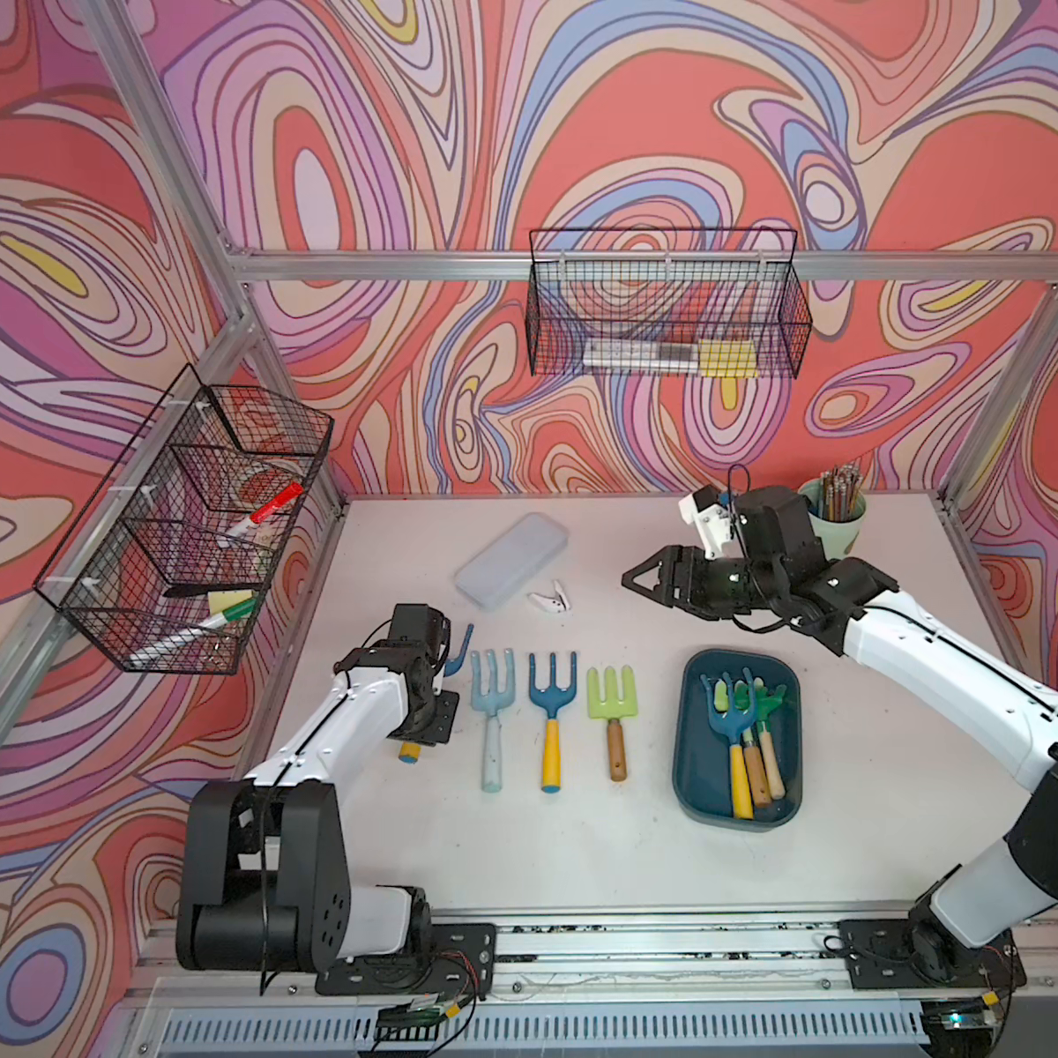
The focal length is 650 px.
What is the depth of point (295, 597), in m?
1.137
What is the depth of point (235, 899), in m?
0.434
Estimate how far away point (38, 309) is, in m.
0.631
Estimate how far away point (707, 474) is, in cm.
124.9
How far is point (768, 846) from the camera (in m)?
0.836
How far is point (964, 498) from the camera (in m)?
1.248
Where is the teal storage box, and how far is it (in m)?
(702, 783), 0.870 m
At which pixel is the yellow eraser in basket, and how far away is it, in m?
(730, 352), 0.926 m
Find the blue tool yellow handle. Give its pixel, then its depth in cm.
(733, 722), 92.6 cm
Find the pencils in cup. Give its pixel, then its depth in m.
(840, 485), 0.995 m
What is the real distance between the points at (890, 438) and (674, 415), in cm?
40.3
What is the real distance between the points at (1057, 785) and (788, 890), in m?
0.476
